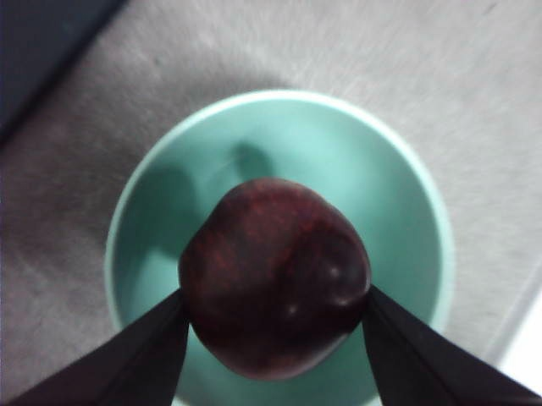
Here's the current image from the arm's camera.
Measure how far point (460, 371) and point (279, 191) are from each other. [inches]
approx 2.4 inches
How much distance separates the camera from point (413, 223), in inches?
It's about 6.1 inches away.
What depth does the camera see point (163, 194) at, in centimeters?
Looks like 15.1 centimeters.
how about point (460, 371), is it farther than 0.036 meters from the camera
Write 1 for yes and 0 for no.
1
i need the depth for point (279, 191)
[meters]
Roughly 0.111 meters.
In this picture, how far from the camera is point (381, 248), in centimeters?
I'd say 17.0 centimeters.
